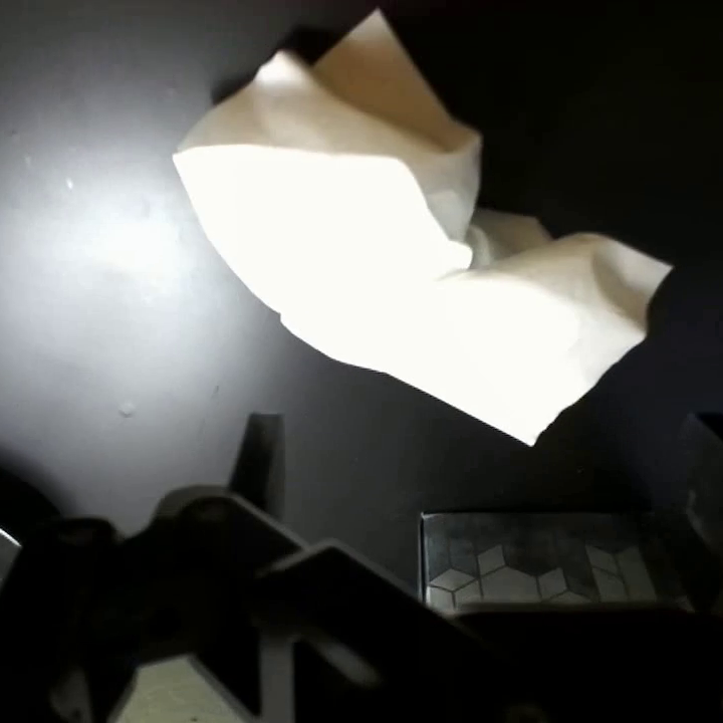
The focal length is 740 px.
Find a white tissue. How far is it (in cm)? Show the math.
Position in the image: (434, 292)
Opposite edges: (242, 90), (584, 392)
Size in pixels = sqrt((584 - 242)^2 + (392 - 90)^2) = 456 px
Actual size ≈ 15.8 cm
Distance from the camera = focal length * actual size / size in pixels = 740 * 15.8 / 456 = 25.6 cm
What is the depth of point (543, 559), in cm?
33.4
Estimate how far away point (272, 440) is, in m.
0.144
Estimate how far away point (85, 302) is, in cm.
30.5
